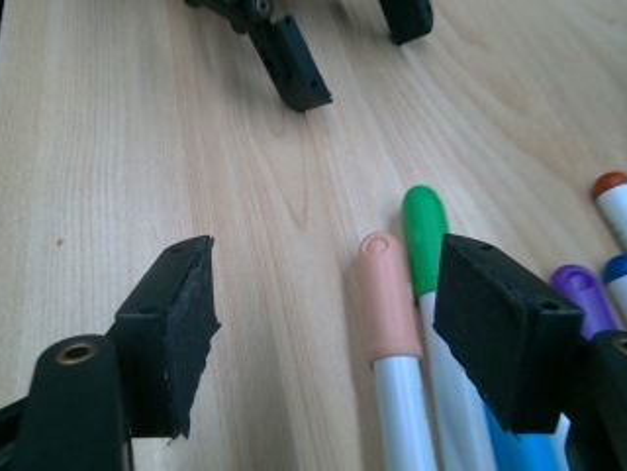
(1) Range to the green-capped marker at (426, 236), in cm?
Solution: 16.1
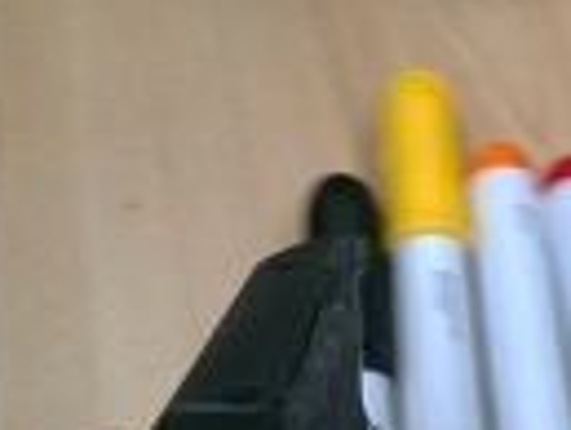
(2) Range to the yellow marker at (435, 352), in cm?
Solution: 17.3
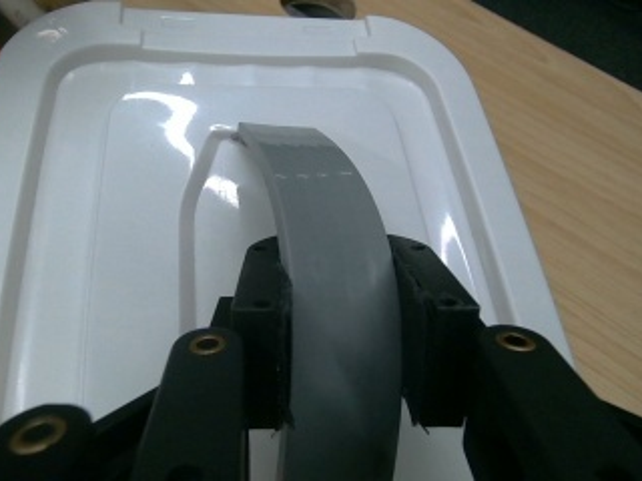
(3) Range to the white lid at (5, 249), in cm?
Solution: 15.9
